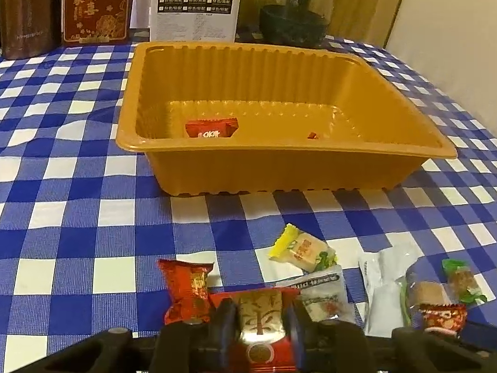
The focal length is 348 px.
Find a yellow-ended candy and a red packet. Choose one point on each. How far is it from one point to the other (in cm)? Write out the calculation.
Yellow-ended candy: pixel (303, 249), depth ≈ 23.4 cm
Red packet: pixel (187, 291), depth ≈ 18.7 cm
Gap across the image ≈ 7.2 cm
Depth gap = 23.4 - 18.7 = 4.7 cm
Total distance = sqrt(gap across the image^2 + depth gap^2) = sqrt(7.2^2 + 4.7^2) = 8.6 cm
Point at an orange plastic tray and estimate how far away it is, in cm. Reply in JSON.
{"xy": [287, 165], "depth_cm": 25.7}
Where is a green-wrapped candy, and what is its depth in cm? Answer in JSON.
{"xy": [462, 284], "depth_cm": 23.4}
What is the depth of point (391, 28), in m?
0.70
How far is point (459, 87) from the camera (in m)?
0.56
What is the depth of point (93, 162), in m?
0.27
